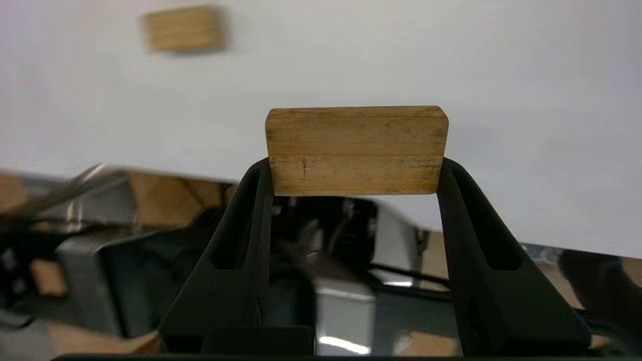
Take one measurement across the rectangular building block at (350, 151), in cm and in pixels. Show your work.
Physical span ~ 6.8 cm
Edges: (268, 153), (444, 149)
Span in pixels = sqrt((444 - 268)**2 + (153 - 149)**2) = 176 px
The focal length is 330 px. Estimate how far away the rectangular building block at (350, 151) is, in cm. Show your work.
Depth = focal length * physical span / span in pixels = 330 * 6.8 / 176 = 12.8 cm
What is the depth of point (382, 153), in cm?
12.5
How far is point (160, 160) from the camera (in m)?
0.328
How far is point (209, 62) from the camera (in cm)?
28.6
